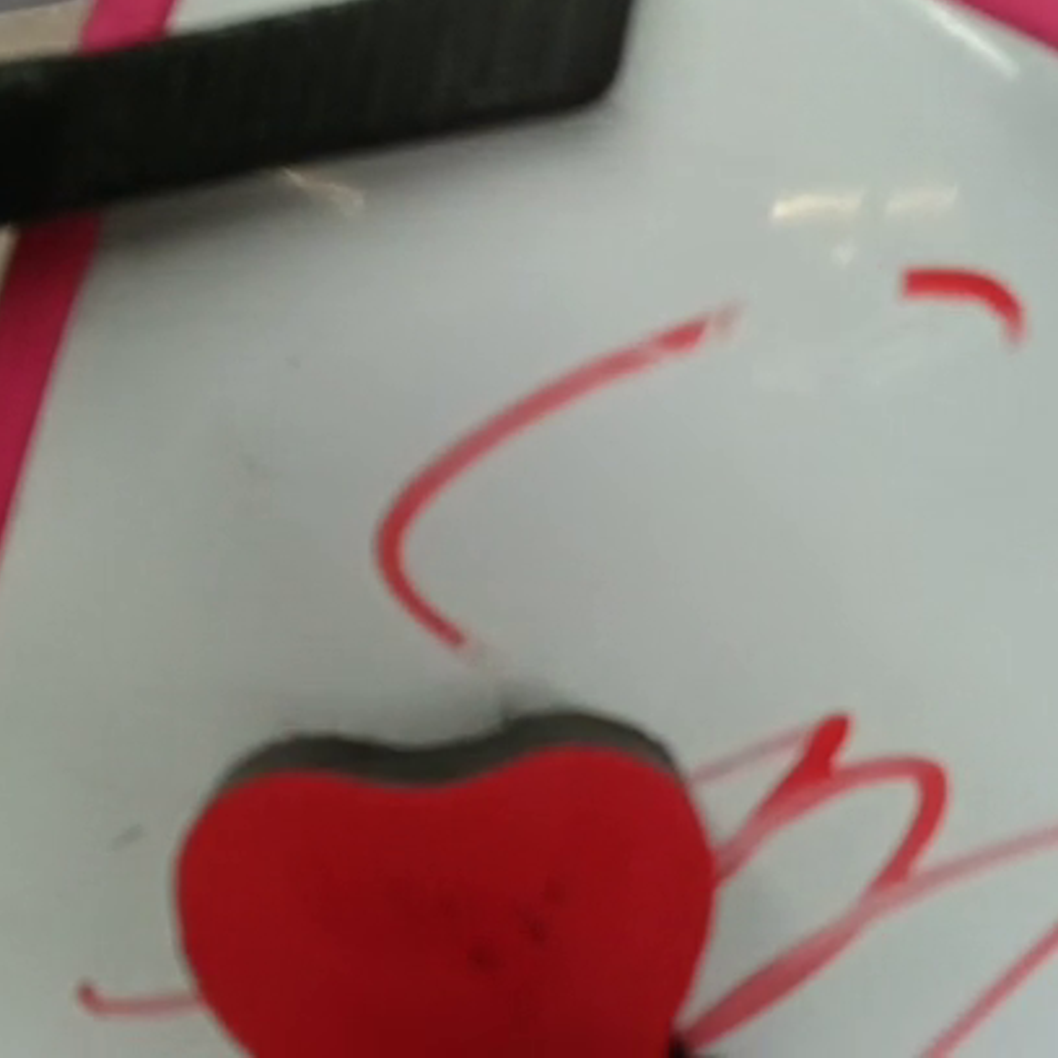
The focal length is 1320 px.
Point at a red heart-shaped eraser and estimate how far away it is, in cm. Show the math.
Location: (449, 903)
Opposite edges: (175, 885), (719, 885)
Span in pixels = 719 - 175 = 544 px
Actual span ≈ 3.8 cm
Distance from the camera = focal length × actual span / span in pixels = 1320 × 3.8 / 544 = 9.2 cm
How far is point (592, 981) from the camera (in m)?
0.087
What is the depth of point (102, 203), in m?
0.080
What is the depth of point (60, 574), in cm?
9.7
